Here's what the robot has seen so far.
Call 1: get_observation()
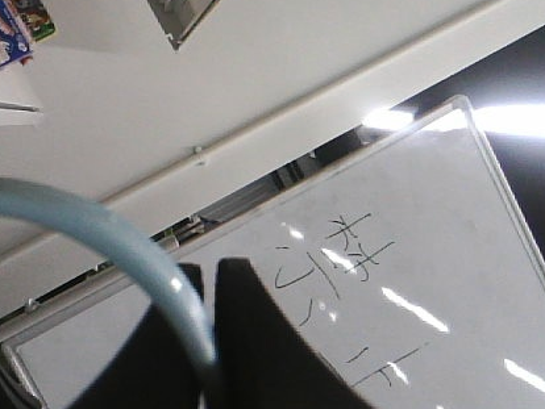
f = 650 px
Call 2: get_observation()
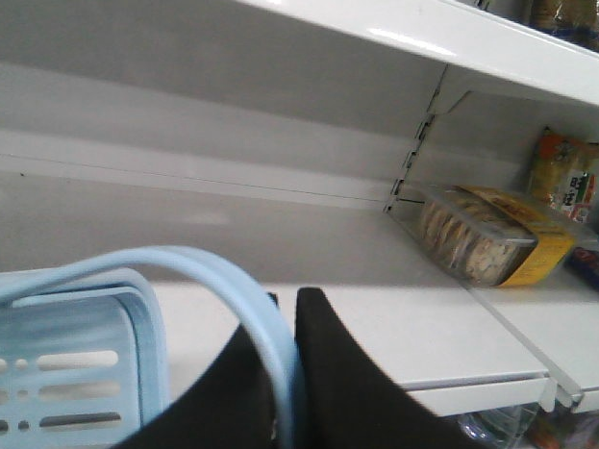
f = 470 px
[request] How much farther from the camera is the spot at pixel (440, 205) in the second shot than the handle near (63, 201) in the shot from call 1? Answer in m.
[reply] 0.56 meters
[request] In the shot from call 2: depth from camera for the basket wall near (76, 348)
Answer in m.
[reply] approx. 0.31 meters
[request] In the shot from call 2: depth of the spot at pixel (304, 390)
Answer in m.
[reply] approx. 0.09 meters
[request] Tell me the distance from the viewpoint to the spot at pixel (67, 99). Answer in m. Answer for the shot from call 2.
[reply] approx. 0.56 meters
